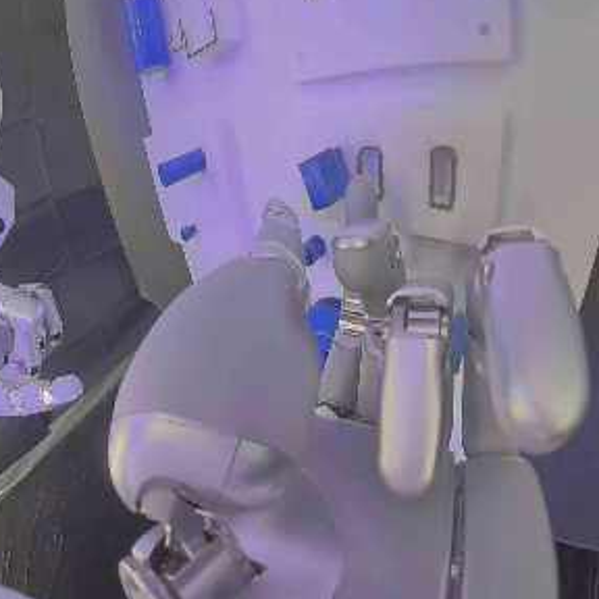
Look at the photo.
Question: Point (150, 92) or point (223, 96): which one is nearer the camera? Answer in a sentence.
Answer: Comparing point (150, 92) and point (223, 96), the smaller distance from the camera belongs to point (223, 96).

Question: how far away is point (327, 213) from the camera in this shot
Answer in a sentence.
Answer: As far as I can tell, point (327, 213) is 168mm from the camera.

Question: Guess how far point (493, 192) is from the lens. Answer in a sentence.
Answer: Point (493, 192) has a depth from the camera of 99mm.

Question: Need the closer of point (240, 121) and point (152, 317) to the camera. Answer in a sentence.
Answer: Between point (240, 121) and point (152, 317), the one that comes first in depth is point (240, 121).

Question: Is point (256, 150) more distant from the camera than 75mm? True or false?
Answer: true

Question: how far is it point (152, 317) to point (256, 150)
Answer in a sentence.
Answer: From point (152, 317) to point (256, 150) it is 1388mm.

